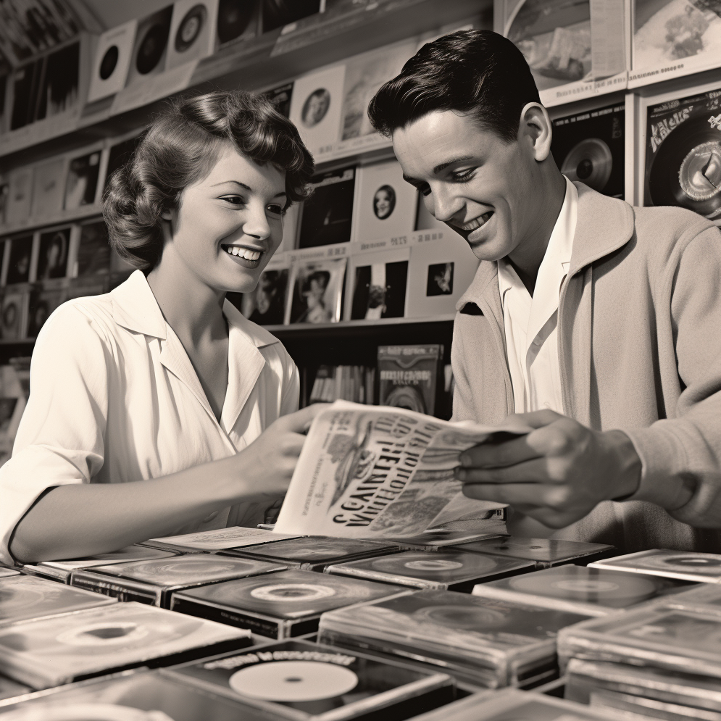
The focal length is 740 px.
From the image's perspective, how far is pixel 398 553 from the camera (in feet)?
3.11

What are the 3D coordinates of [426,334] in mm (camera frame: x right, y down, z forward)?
(228, -90, 2552)

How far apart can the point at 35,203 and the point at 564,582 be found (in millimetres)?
3646

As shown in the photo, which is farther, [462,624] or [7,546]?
[7,546]

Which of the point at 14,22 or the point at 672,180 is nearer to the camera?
the point at 672,180

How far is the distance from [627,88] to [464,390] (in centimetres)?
99

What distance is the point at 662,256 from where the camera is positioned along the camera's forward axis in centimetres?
126

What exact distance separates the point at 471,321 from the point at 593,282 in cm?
31

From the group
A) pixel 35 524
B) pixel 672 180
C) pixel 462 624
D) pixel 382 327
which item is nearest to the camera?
pixel 462 624

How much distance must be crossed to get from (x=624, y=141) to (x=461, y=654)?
1.80 meters

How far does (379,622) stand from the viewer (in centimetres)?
61

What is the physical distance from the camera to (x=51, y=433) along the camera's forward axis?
3.67ft

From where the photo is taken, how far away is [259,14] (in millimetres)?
2874

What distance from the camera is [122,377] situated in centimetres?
132

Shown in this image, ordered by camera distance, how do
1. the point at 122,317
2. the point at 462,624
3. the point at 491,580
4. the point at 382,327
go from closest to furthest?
the point at 462,624, the point at 491,580, the point at 122,317, the point at 382,327

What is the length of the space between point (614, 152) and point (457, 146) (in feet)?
2.93

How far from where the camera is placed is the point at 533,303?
144 cm

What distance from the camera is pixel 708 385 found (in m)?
1.08

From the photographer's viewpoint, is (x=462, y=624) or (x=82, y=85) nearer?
(x=462, y=624)

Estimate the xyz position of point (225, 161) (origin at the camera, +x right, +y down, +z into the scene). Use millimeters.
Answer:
(-271, -400, 1484)

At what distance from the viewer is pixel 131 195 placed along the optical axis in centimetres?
160

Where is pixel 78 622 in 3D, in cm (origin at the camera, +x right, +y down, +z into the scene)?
(-25, 23, 64)

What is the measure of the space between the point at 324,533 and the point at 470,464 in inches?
7.6
